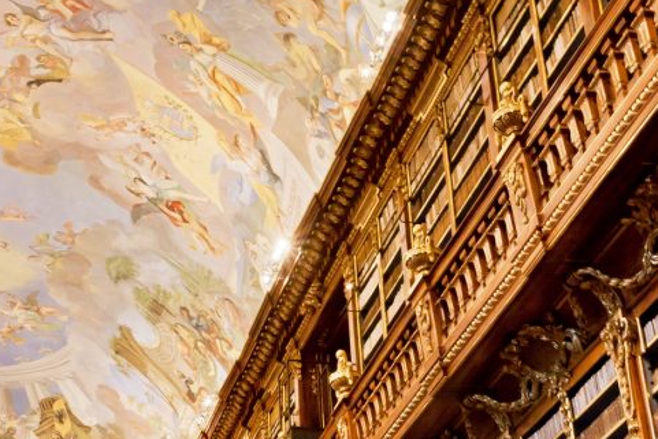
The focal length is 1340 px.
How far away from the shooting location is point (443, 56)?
10504 millimetres

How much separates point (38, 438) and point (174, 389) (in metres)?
3.96

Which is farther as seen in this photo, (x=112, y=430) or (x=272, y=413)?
(x=112, y=430)

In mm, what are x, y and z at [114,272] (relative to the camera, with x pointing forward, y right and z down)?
(17884, -2892, 716)

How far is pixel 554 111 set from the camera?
24.3ft

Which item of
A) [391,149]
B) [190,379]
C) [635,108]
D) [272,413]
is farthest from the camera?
[190,379]

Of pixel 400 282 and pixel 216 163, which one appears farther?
pixel 216 163

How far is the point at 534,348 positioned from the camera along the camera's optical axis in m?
7.95

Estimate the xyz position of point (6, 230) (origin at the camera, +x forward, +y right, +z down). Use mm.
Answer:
(17743, -4328, 141)

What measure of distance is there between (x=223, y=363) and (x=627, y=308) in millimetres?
10310

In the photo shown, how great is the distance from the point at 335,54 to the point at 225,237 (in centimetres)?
382

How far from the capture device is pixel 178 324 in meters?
17.4

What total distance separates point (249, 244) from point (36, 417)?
757 centimetres

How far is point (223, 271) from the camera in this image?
16.0 meters

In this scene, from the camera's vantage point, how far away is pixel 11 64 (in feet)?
49.0

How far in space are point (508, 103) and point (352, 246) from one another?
4.19 meters

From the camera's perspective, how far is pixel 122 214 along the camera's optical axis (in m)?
16.7

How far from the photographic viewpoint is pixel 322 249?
12.6 m

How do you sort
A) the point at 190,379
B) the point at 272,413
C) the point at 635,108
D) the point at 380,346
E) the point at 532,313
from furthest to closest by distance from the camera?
1. the point at 190,379
2. the point at 272,413
3. the point at 380,346
4. the point at 532,313
5. the point at 635,108

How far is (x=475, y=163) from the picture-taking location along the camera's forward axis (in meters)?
9.70

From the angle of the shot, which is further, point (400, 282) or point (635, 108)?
point (400, 282)

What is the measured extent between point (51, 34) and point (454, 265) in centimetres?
739

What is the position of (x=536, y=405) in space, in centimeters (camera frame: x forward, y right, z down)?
(799, 123, 110)
